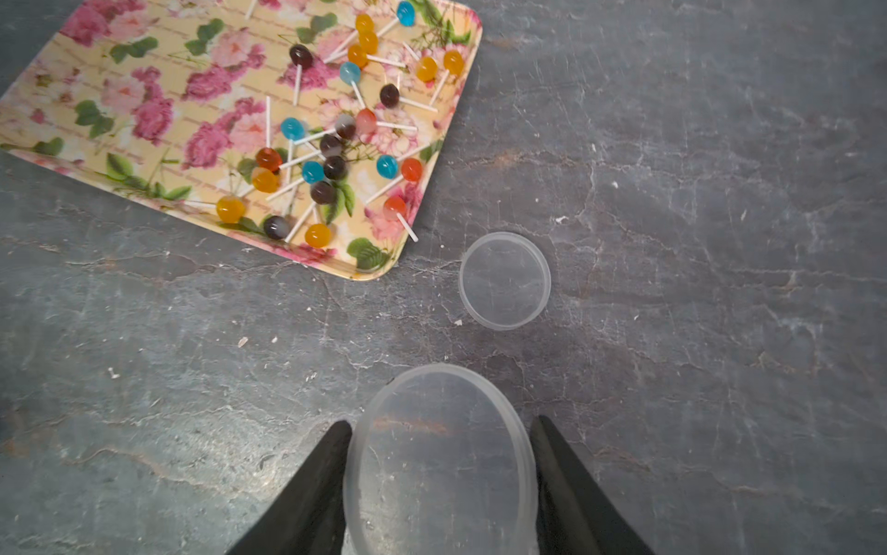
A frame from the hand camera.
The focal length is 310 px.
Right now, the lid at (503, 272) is 11.8 centimeters from the gripper tips.
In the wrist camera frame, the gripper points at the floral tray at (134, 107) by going up.
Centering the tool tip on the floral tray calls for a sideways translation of 22.4 centimeters to the left.
